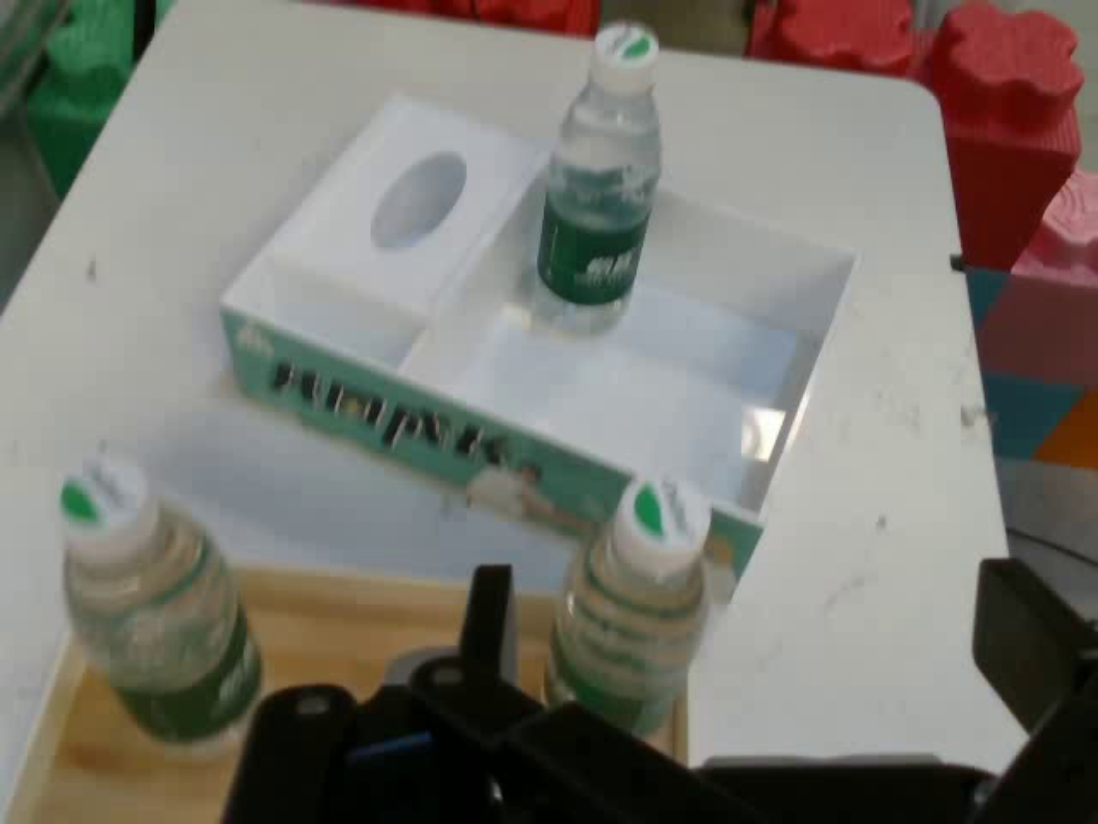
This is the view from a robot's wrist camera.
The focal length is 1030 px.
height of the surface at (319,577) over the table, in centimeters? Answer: about 1.6 centimetres
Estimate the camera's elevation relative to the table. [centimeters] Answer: about 50.1 centimetres
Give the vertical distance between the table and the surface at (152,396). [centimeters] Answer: about 0.0 centimetres
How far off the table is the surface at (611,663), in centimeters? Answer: about 12.5 centimetres
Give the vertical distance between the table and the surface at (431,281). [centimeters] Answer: about 7.9 centimetres
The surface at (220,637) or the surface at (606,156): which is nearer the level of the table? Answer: the surface at (220,637)
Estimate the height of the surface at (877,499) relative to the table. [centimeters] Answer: about 0.0 centimetres
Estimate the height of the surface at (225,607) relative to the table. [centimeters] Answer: about 12.2 centimetres
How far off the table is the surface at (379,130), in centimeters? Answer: about 8.0 centimetres
